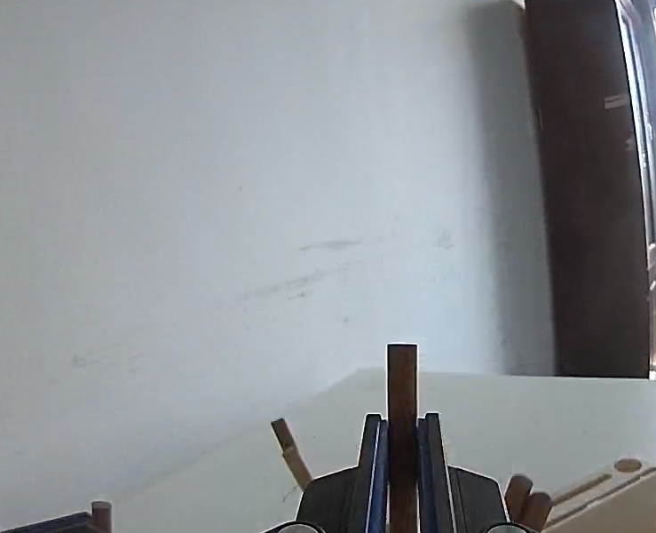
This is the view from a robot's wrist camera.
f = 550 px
> Does pixel column 217, row 190 or pixel column 441, row 236 sit farther from the camera?
Pixel column 441, row 236 is more distant.
> Does pixel column 268, row 232 or pixel column 620, row 127 sit farther from the camera?
Pixel column 620, row 127 is more distant.
> Does pixel column 80, row 256 or pixel column 375, row 75 sit farther from the camera?
Pixel column 375, row 75 is more distant.
> Is the separation between pixel column 430, row 347 and the camera under 200 centimetres?
Yes.
> Find the real distance, not the image one, between pixel column 80, row 256 and pixel column 430, row 347. [centimeters]
~97 centimetres
